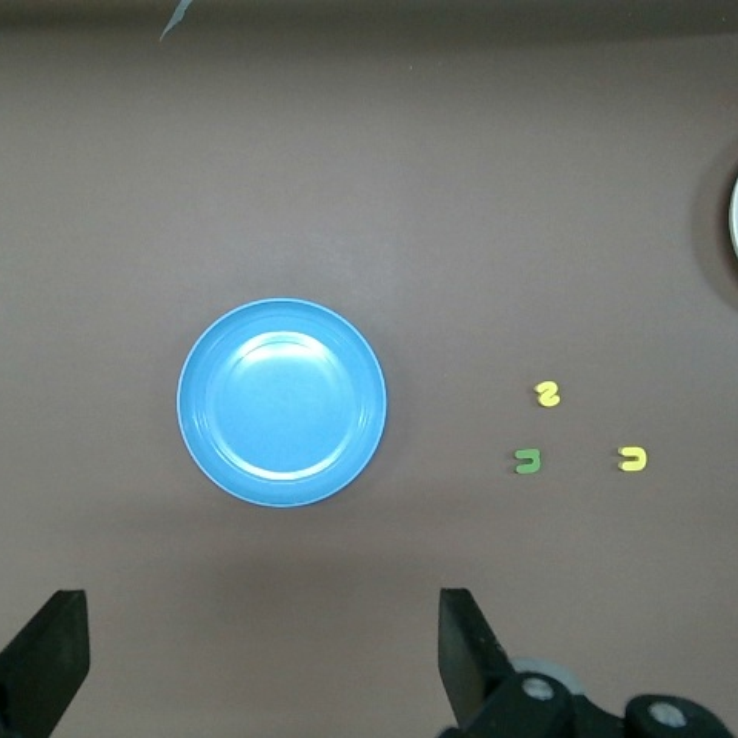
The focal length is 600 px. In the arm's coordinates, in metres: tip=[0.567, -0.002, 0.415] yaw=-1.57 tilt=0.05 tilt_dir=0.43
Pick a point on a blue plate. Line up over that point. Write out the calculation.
Blue plate: at (282, 405)
Going straight down, the gripper lands at: (302, 421)
Error right in the picture ≈ -0.020 m
Error up in the picture ≈ 0.016 m
Picture right, in the arm's axes = (cos(yaw), sin(yaw)) = (cos(-1.57), sin(-1.57)) = (0.001, -1.000)
Picture up, in the arm's axes = (-sin(yaw), cos(yaw)) = (1.000, 0.001)
Move = error right × picture right + error up × picture up = -0.020 × (0.001, -1.000) + 0.016 × (1.000, 0.001) = (0.016, 0.020) m
Target = tip + move = (0.567, -0.002) + (0.016, 0.020) = (0.583, 0.018) m
Length of the move = √(0.016² + 0.020²) = 0.026 m
Lined up before moving (within 0.02 m)? 0.026 ≥ 0.02, so no
